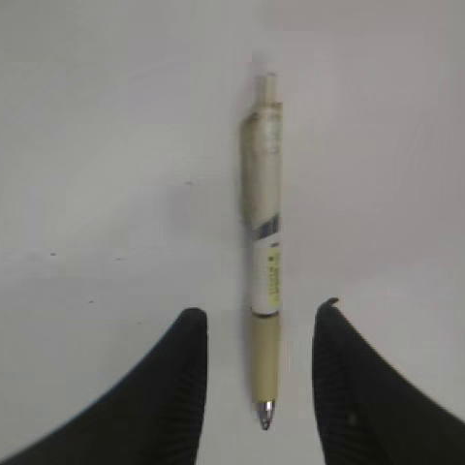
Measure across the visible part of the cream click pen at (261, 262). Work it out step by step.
Actual size: about 14.3 cm
Endpoints: (261, 74), (261, 424)
Apparent size = 424 - 74 = 350 px
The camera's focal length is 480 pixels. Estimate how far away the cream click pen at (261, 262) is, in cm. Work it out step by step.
Distance from the camera = focal length * actual size / apparent size = 480 * 14.3 / 350 = 19.6 cm
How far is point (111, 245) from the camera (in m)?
0.185
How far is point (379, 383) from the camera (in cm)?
8.3
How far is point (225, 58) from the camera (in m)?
0.174
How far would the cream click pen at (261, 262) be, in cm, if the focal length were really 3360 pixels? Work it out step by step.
Distance from the camera = focal length * actual size / apparent size = 3360 * 14.3 / 350 = 137.3 cm
